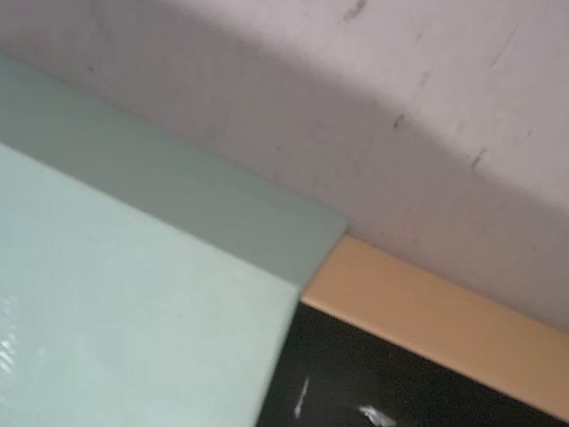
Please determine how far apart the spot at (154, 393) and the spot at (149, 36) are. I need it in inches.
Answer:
Around 2.5 in.
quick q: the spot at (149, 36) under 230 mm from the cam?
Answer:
yep
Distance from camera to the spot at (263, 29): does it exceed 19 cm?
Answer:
nope
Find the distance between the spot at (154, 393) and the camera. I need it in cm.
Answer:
Somewhere near 8.2 cm.
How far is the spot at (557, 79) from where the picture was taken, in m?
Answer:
I'd say 0.085 m.
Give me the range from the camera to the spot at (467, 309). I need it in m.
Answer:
0.091 m.
